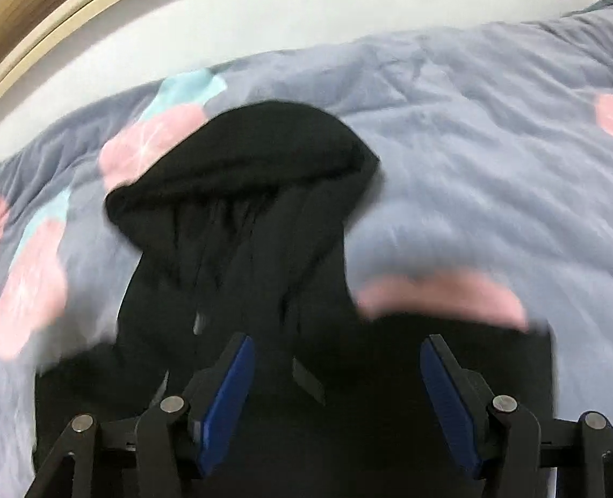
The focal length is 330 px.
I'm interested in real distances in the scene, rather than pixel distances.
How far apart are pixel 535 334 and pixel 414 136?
248 mm

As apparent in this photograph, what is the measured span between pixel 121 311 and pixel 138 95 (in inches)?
16.23

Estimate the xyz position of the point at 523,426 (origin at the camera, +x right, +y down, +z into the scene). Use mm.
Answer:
(50, 43, 58)

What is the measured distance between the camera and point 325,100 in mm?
397

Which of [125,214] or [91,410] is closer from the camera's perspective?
[91,410]

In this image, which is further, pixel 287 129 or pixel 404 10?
pixel 404 10

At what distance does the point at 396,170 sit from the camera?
1.089 feet

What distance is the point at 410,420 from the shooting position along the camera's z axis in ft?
0.64

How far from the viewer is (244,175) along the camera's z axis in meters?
0.29

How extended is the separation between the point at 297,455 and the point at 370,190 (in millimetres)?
252

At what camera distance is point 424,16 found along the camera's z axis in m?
0.43

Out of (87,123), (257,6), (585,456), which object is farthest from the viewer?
(87,123)

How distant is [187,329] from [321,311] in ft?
0.38

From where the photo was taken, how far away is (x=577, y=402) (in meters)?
0.18

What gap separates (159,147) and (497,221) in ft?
1.44

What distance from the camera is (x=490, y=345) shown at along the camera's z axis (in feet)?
0.69

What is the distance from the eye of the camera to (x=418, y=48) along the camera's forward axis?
39.7 centimetres

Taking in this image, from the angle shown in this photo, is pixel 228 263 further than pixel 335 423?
Yes

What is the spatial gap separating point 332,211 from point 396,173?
105mm

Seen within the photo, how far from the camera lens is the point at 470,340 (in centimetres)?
21.6

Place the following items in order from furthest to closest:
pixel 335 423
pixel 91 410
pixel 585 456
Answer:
pixel 91 410 → pixel 335 423 → pixel 585 456

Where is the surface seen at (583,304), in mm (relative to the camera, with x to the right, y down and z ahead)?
(239, 49, 212)

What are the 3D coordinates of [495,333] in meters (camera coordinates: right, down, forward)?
(0.141, 0.064, 0.215)
